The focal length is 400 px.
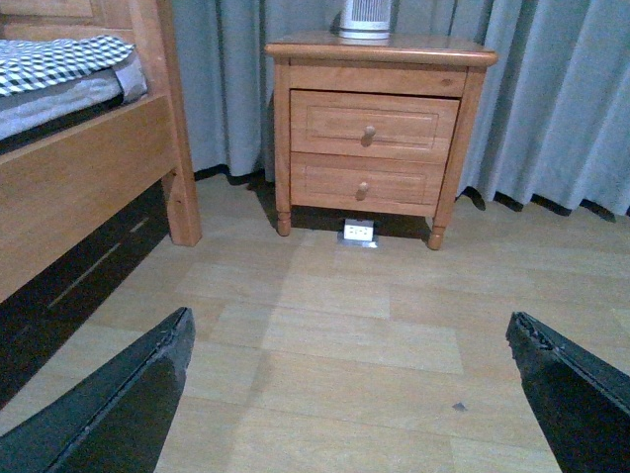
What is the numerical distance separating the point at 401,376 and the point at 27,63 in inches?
30.61

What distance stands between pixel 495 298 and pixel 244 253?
623 mm

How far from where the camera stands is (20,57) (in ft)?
1.964

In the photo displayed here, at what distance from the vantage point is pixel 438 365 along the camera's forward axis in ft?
2.371

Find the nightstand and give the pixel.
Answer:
(380, 49)

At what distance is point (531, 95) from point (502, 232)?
0.389m

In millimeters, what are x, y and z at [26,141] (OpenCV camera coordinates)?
(-420, -137, 570)

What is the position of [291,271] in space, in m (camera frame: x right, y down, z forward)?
(-0.059, 0.087, 0.981)

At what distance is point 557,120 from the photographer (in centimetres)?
110.8

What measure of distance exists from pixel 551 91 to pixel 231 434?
113.3 cm

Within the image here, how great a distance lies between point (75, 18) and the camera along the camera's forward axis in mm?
768

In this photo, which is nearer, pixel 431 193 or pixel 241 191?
pixel 431 193

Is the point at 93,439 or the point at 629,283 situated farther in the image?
the point at 629,283

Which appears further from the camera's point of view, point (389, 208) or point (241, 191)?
point (241, 191)

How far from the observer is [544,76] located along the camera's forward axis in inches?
41.65

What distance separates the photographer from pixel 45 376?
66.4 centimetres

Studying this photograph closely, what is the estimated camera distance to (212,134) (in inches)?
50.48

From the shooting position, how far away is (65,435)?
0.060 m
